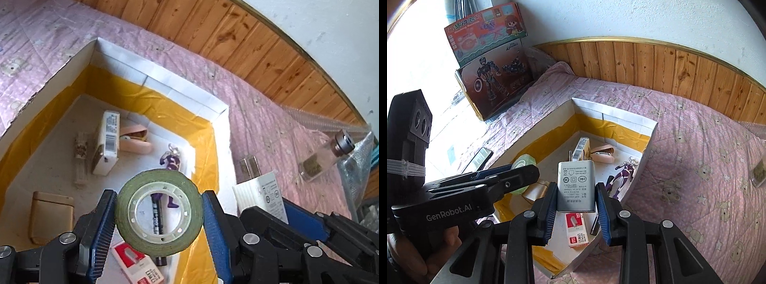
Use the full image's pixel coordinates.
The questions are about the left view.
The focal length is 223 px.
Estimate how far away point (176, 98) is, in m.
0.328
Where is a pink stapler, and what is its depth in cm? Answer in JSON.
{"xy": [135, 140], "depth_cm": 33.2}
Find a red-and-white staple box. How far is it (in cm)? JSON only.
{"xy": [139, 266], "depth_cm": 23.0}
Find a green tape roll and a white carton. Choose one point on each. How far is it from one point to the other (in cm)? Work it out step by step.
Green tape roll: at (189, 216), depth ≈ 11.1 cm
White carton: at (108, 140), depth ≈ 27.3 cm
Offset in the image plane ≈ 8.6 cm
Depth offset = 27.3 - 11.1 = 16.2 cm
Distance = √(offset in the image plane² + depth offset²) = √(8.6² + 16.2²) = 18.3 cm
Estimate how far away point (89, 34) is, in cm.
48.7
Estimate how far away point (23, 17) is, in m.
0.426
